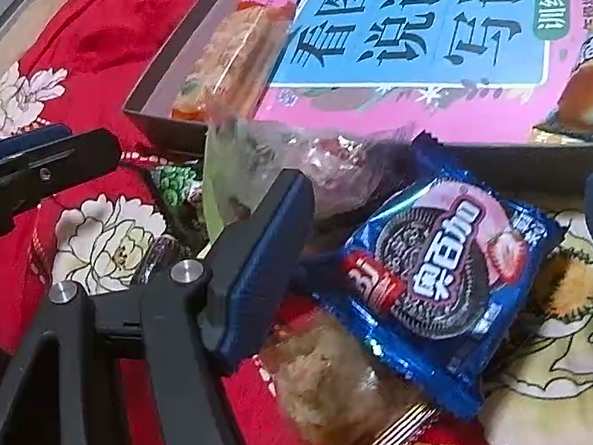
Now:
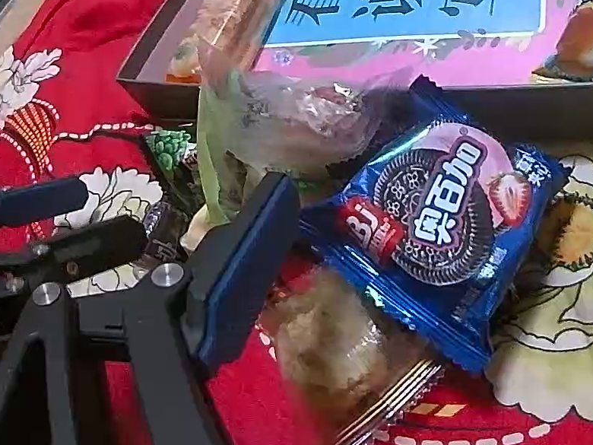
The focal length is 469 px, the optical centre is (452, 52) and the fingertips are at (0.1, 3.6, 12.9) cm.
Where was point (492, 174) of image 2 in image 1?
[490, 233]
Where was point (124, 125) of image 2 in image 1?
[129, 154]
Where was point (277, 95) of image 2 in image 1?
[282, 146]
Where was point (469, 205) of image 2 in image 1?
[466, 262]
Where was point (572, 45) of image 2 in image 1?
[573, 103]
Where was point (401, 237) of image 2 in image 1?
[401, 292]
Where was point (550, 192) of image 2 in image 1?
[546, 248]
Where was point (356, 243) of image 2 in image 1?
[356, 295]
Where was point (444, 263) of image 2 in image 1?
[441, 318]
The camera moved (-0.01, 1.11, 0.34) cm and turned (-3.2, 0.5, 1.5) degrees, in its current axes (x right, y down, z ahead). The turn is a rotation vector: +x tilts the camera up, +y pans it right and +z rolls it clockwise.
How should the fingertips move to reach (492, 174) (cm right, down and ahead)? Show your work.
Match in image 1: (490, 233)
Lens distortion: too large to triangulate
Depth ≈ 13.6 cm
Right of the camera = (x − centre x) × depth ÷ focal length = (492 − 452) × 13.6 ÷ 469 = 1.2 cm
Down from the camera = (y − centre y) × depth ÷ focal length = (174 − 52) × 13.6 ÷ 469 = 3.5 cm
From the fingertips = (right, down, depth) − fingertips = (1.2, 3.5, 13.6) − (0.1, 3.6, 12.9) = (1.1, -0.1, 0.7) cm
Between the fingers? maybe
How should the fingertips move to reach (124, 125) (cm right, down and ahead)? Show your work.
Match in image 1: (129, 154)
Lens distortion: too large to triangulate
Depth ≈ 23.2 cm
Right of the camera ≈ -20.0 cm
Down from the camera ≈ 4.4 cm
From the fingertips = (right, down, depth) − fingertips = (-20.0, 4.4, 23.2) − (0.1, 3.6, 12.9) = (-20.1, 0.8, 10.3) cm
Between the fingers? no
